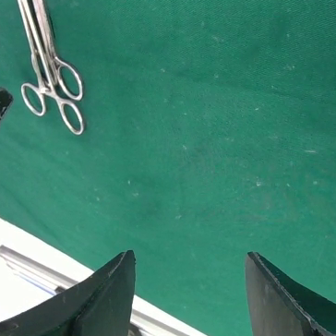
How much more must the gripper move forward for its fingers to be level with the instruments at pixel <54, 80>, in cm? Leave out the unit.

16.8

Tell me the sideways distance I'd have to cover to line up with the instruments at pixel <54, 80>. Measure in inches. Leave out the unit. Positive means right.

-4.0

